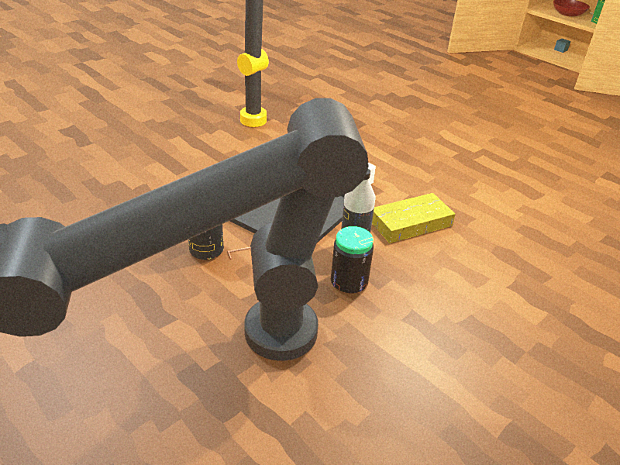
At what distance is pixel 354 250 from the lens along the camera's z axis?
3.697 ft

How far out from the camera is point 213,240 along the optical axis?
1227mm

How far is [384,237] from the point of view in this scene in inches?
53.04

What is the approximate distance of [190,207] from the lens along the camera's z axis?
0.769 m

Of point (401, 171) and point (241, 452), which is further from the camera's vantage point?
point (401, 171)

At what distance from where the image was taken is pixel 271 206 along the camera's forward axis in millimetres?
1419

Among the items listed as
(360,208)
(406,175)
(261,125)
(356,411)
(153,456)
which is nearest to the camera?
(153,456)

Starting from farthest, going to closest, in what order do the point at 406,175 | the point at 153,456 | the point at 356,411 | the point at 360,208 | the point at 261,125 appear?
the point at 261,125 > the point at 406,175 > the point at 360,208 > the point at 356,411 > the point at 153,456

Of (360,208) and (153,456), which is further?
(360,208)

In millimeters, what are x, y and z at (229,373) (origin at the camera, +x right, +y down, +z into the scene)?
(-141, 247, 1029)

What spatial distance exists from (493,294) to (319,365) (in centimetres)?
41.7

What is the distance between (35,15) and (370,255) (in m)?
1.961

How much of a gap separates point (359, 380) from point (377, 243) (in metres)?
0.389

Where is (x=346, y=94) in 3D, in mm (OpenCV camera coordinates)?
(119, -459, 1940)

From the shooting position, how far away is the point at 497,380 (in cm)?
104.5

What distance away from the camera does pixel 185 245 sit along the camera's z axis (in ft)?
4.246

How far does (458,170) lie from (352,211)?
51.6 cm

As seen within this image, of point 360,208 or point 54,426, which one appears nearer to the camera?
point 54,426

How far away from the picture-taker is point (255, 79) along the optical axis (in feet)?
5.419

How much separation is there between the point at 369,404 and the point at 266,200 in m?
0.412

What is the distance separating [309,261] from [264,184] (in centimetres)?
20.8

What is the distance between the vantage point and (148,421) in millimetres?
946

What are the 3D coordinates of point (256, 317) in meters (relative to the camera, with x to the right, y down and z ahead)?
(-0.100, 0.158, 1.088)
